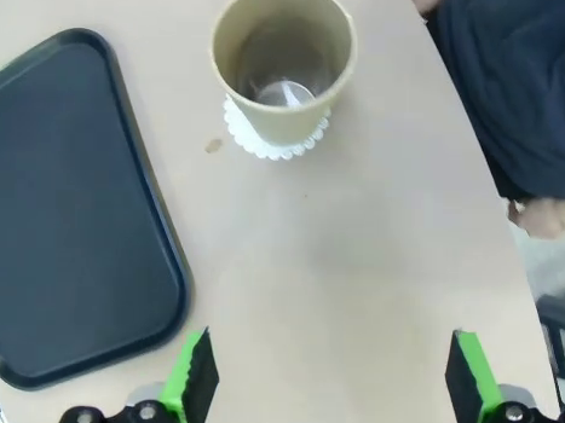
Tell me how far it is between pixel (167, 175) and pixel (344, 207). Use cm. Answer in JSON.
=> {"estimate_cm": 16.8}
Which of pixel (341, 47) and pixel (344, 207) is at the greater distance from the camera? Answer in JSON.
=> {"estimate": "pixel (344, 207)"}
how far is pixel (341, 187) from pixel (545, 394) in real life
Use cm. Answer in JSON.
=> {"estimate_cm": 32.0}
